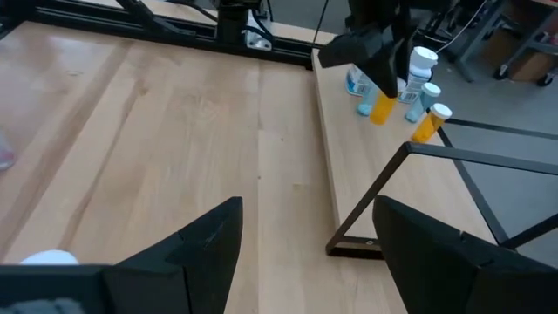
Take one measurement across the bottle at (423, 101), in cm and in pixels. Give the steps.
Physical span ≈ 6.5 cm
Edges: (411, 122), (434, 85)
Span in the image = sqrt((434 - 411)^2 + (122 - 85)^2) = 44 px
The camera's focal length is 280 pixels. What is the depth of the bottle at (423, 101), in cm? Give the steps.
Distance from the camera = focal length * physical span / span in the image = 280 * 6.5 / 44 = 41.4 cm
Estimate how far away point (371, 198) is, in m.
0.240
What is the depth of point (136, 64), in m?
0.479
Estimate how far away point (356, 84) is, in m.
0.460
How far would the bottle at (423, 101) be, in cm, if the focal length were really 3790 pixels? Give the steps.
Distance from the camera = focal length * physical span / span in the image = 3790 * 6.5 / 44 = 559.9 cm
